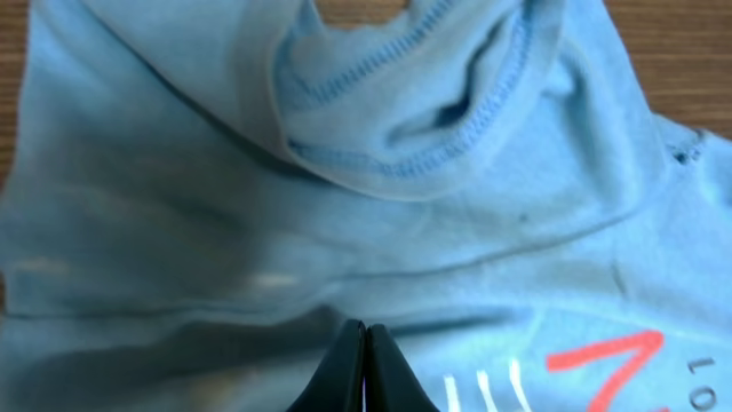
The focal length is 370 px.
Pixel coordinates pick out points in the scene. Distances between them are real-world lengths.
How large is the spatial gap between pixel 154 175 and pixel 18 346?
2.30 inches

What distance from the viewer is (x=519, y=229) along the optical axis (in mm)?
133

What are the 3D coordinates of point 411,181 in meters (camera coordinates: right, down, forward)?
(0.014, -0.008, 0.121)

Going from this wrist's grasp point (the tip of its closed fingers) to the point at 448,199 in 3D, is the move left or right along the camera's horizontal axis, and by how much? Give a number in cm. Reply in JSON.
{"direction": "right", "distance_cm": 2.9}

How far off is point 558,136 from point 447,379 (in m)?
0.095

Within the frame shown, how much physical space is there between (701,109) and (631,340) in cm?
9.6

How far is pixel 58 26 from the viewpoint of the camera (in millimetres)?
99

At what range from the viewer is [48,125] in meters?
0.100

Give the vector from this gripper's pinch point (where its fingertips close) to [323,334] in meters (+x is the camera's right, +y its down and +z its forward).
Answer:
(-0.013, 0.007, 0.024)

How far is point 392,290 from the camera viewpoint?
12.4 cm

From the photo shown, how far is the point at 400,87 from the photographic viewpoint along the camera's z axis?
0.116 meters

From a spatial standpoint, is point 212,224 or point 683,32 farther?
point 683,32

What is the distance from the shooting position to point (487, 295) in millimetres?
130

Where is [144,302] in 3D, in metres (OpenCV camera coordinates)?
(-0.065, 0.028, 0.107)

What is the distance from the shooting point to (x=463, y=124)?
0.122m

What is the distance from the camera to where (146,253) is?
107 millimetres

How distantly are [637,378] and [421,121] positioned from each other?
0.447ft

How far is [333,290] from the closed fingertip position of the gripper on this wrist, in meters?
0.027

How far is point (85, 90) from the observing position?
0.334 ft

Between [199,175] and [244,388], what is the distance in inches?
2.62

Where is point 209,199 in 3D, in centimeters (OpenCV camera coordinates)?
(-4.7, -0.2, 11.1)

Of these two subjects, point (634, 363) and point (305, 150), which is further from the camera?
point (634, 363)

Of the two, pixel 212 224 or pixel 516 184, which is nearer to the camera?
pixel 212 224

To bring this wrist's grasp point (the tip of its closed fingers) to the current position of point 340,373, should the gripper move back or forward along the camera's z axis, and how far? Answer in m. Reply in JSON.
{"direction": "back", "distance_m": 0.030}

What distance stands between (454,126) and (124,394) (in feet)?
0.426
